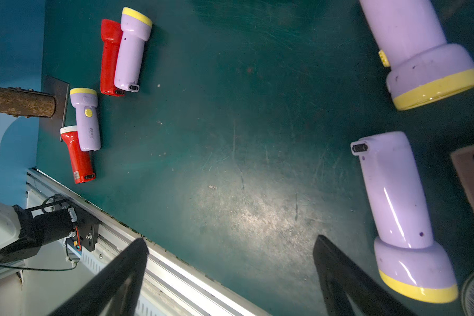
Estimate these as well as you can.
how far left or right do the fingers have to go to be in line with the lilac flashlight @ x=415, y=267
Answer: Right 14.4 centimeters.
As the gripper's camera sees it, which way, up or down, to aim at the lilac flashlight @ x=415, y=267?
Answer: Down.
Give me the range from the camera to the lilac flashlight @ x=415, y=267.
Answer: 13.7 centimeters.
